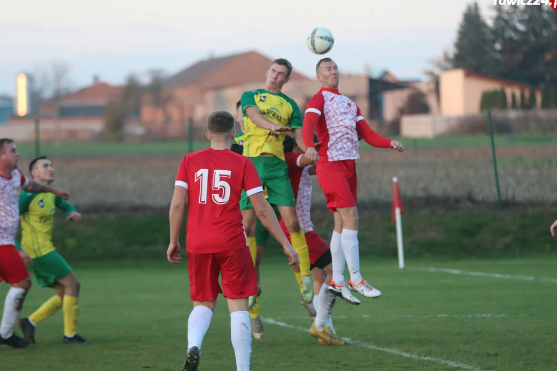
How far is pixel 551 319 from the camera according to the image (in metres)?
18.1

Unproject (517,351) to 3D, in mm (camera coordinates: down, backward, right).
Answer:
(1483, -14548, 2139)

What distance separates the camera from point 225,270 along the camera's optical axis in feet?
39.6

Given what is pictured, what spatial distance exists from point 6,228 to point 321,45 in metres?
3.87

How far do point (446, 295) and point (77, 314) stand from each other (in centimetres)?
702

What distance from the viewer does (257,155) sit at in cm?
1664

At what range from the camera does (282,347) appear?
16.5m

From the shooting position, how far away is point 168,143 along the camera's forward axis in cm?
6637

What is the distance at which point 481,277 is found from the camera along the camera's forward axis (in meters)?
27.4

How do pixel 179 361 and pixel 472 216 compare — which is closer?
pixel 179 361

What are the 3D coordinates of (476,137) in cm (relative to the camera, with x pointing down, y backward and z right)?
(-185, -6323, 771)

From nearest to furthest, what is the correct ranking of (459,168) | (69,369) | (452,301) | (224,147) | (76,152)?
(224,147) < (69,369) < (452,301) < (459,168) < (76,152)

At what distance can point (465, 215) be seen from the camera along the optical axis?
125 ft

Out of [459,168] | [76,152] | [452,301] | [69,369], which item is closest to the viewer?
[69,369]

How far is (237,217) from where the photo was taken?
39.6 ft

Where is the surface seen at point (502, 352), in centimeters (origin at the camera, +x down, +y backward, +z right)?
(149, -1451, 200)

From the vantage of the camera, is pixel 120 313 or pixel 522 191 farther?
pixel 522 191

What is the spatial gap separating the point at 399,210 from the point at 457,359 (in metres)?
17.2

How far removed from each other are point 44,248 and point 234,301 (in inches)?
260

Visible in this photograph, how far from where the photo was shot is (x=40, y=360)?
624 inches

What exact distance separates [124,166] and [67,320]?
3194cm

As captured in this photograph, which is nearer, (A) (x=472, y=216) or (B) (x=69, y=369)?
(B) (x=69, y=369)

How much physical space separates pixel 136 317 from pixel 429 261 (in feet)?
46.1
